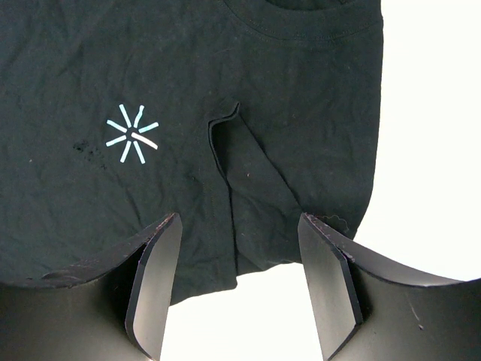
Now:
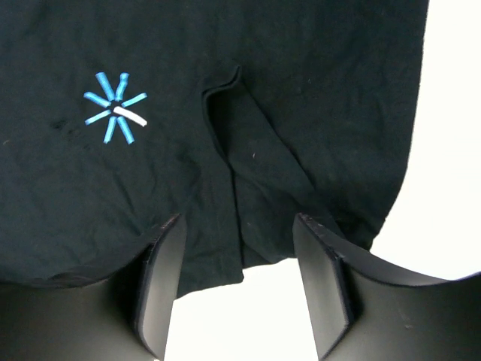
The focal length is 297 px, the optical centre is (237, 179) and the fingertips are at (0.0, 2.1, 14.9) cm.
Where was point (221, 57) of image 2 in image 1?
[223, 96]
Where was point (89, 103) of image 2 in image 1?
[110, 129]
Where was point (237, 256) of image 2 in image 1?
[232, 263]
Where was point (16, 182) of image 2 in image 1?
[36, 196]
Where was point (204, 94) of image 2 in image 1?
[209, 123]
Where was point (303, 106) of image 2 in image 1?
[289, 136]
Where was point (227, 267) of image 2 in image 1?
[223, 273]
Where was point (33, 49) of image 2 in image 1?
[66, 84]
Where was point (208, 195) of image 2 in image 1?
[208, 209]
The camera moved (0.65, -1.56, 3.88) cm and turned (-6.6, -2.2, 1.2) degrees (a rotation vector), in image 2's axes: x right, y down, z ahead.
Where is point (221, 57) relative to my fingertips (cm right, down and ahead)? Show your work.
In image 1: (223, 96)
Lens distortion: small
Corrected for the turn = (223, 96) rotated by (6.6, 2.2, -1.2) degrees = (232, 58)
Parallax in x = 232 - 221 = 11 px
Pixels from centre = 232 - 237 = -5 px
Depth = (focal length * move right - pixels from centre * move ahead) / parallax = (297 * 0.65 - (-5) * 3.88) / 11 = (193.05 - (-19.4)) / 11 = 212.45 / 11 = 19.3 cm
Right of the camera = (x - centre x) * depth / focal length = (221 - 237) * 19.3 / 297 = -1.0 cm
Down from the camera = (y - centre y) * depth / focal length = (57 - 179) * 19.3 / 297 = -7.9 cm
From the fingertips = (right, down, depth) - fingertips = (-1.0, -7.9, 19.3) - (0.0, 2.1, 14.9) = (-1.0, -10.0, 4.4) cm
Is that point where the fingertips would close? no
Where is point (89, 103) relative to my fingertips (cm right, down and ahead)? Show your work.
In image 1: (110, 129)
Lens distortion: small
Corrected for the turn = (110, 129) rotated by (6.6, 2.2, -1.2) degrees = (119, 97)
Parallax in x = 119 - 89 = 30 px
Pixels from centre = 119 - 237 = -118 px
Depth = (focal length * move right - pixels from centre * move ahead) / parallax = (297 * 0.65 - (-118) * 3.88) / 30 = (193.05 - (-457.84)) / 30 = 650.89 / 30 = 21.7 cm
Right of the camera = (x - centre x) * depth / focal length = (89 - 237) * 21.7 / 297 = -10.8 cm
Down from the camera = (y - centre y) * depth / focal length = (103 - 179) * 21.7 / 297 = -5.6 cm
From the fingertips = (right, down, depth) - fingertips = (-10.8, -5.6, 21.7) - (0.0, 2.1, 14.9) = (-10.8, -7.7, 6.8) cm
Is that point where the fingertips would close? no
